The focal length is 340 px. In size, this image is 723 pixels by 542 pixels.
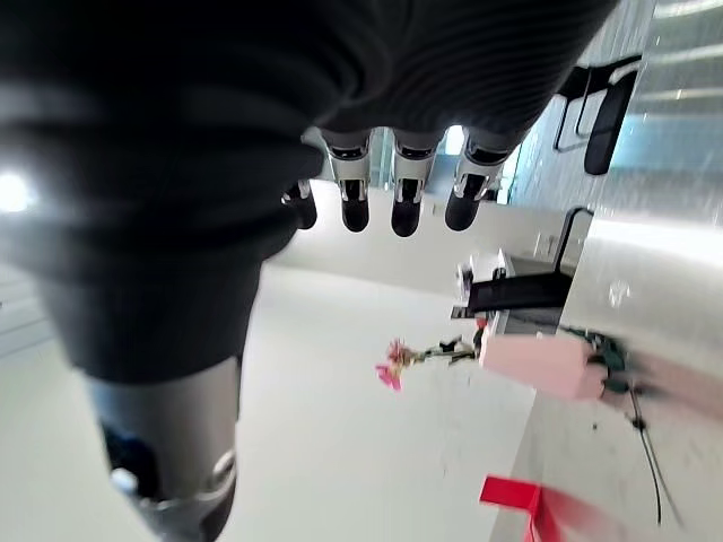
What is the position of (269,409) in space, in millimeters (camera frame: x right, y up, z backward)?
(-301, -453, -1227)

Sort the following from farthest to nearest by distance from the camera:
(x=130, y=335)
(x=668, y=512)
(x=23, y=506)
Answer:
(x=23, y=506), (x=668, y=512), (x=130, y=335)

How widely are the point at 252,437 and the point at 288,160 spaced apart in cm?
123.3

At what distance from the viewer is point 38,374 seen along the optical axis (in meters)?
1.51

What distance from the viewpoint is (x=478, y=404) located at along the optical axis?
1.28 m

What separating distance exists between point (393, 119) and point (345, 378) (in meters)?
1.36

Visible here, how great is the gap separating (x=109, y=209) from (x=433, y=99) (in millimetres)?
66

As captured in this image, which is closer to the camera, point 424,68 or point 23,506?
point 424,68

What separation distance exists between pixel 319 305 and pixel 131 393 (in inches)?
71.63

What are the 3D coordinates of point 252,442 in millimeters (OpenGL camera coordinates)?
(-327, -516, -1110)

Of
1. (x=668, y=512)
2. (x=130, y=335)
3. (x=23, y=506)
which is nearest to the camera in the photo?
(x=130, y=335)

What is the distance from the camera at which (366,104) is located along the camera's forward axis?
0.260 feet

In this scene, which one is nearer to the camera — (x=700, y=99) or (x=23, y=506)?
(x=700, y=99)

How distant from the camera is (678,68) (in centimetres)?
28.5

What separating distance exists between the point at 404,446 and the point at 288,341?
27.92 inches

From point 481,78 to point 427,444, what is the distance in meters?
1.21

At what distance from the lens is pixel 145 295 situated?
0.168ft

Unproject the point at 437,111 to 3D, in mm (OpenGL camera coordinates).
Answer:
(19, 39, -79)

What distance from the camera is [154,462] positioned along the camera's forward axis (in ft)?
0.21

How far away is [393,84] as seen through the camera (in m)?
0.07

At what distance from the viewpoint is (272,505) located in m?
0.93

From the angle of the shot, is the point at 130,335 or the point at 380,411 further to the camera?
the point at 380,411

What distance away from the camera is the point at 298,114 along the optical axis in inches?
2.10
